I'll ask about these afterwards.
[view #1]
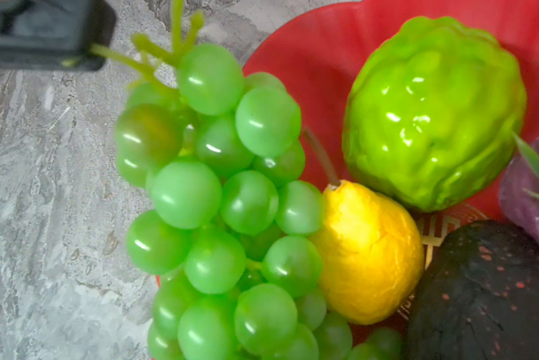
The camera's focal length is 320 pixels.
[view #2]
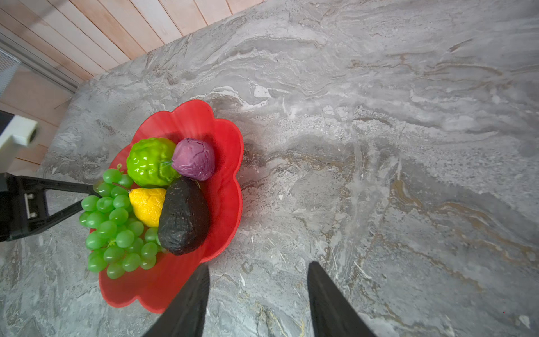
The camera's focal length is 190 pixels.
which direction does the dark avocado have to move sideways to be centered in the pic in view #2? right
